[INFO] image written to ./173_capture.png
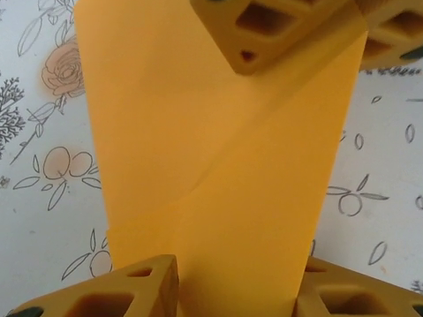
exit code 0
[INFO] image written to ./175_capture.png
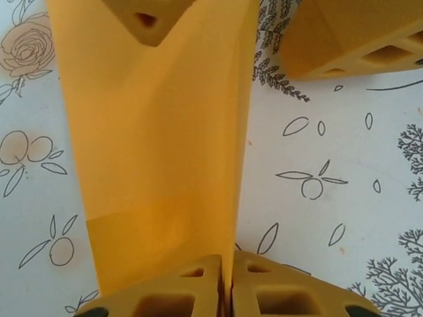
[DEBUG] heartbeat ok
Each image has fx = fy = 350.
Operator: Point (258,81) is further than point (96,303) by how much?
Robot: 2.0 inches
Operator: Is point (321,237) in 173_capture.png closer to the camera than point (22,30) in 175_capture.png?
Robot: Yes
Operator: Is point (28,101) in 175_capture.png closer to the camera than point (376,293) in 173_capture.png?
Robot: No
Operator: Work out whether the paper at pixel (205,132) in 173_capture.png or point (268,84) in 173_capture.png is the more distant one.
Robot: The paper at pixel (205,132) in 173_capture.png
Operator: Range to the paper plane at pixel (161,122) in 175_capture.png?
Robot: 4.5 inches
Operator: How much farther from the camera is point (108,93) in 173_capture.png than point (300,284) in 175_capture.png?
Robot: 2.3 inches
